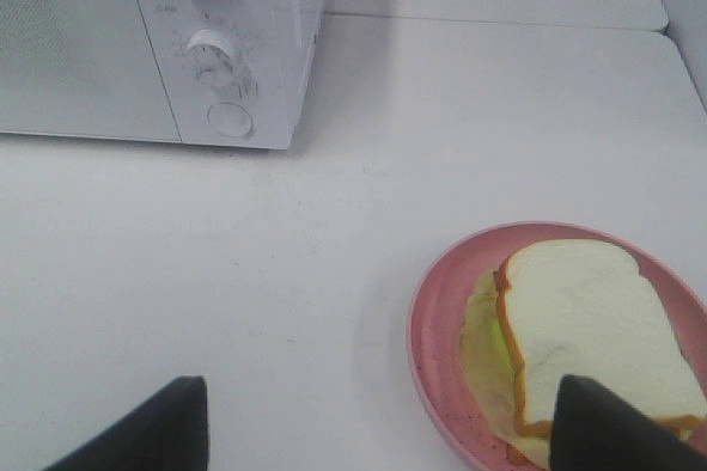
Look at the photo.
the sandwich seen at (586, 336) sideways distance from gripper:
Right 13 cm.
